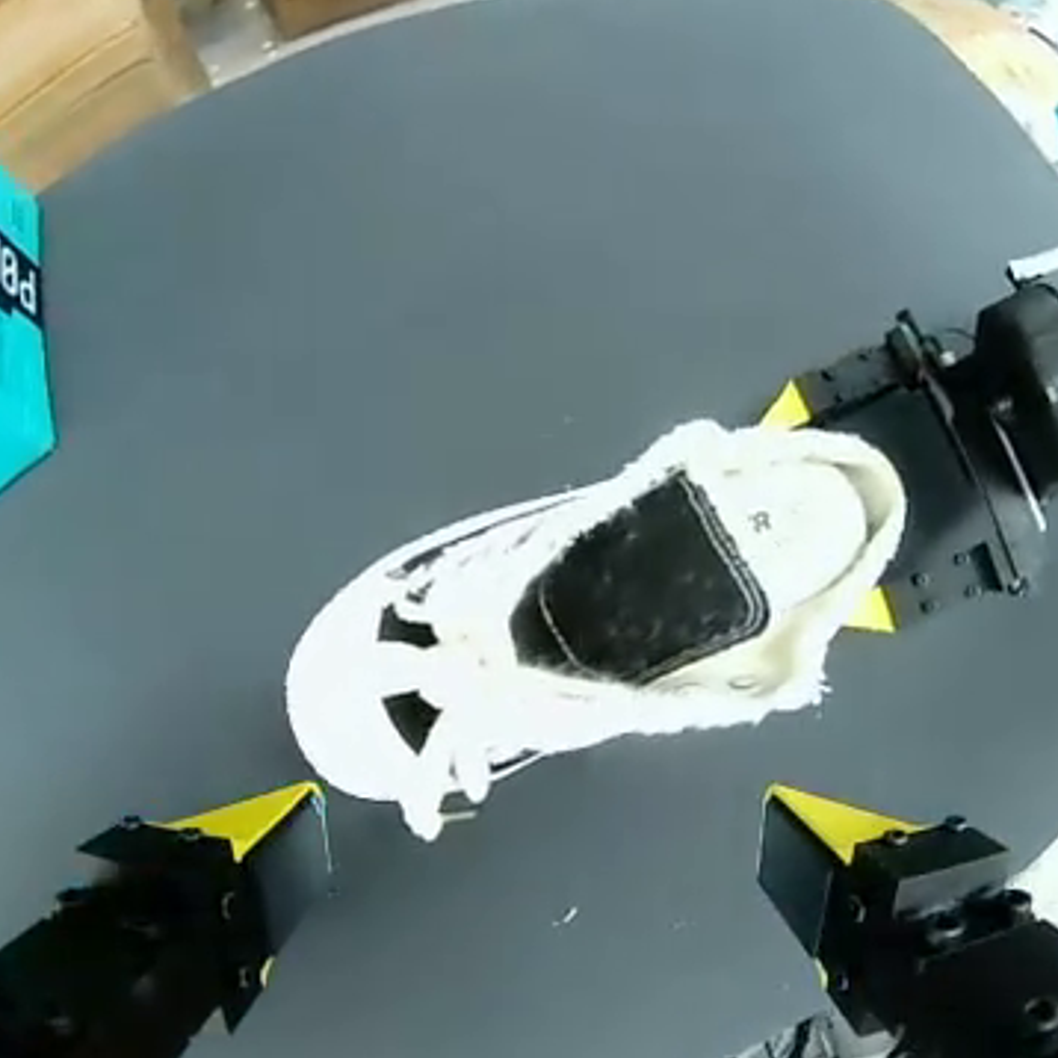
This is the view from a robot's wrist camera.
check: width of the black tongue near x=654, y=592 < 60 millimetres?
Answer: Yes
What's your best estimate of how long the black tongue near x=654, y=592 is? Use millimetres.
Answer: About 67 millimetres, I think.
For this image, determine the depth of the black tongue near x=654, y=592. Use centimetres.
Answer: Roughly 17.6 centimetres from the viewpoint.
